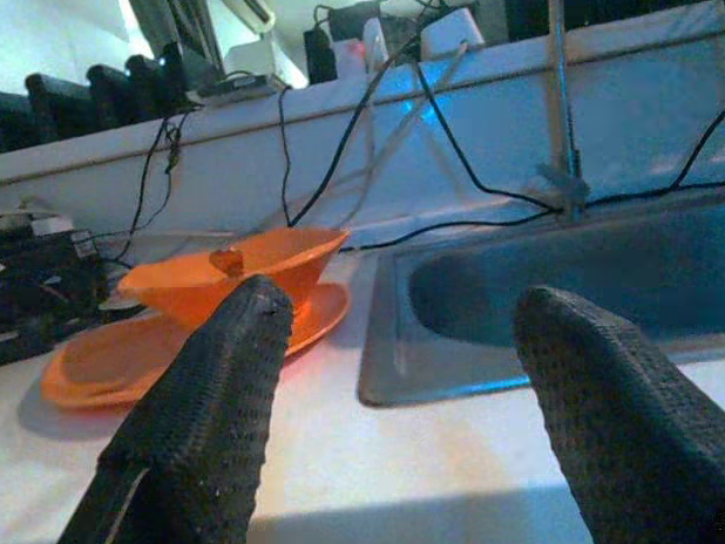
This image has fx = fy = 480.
distance from camera to the point at [381, 300] ... 428mm
distance from camera to the tap near [561, 93] ... 593mm
distance from camera to the point at [607, 389] ... 69mm
distance from camera to the point at [596, 461] ... 71mm
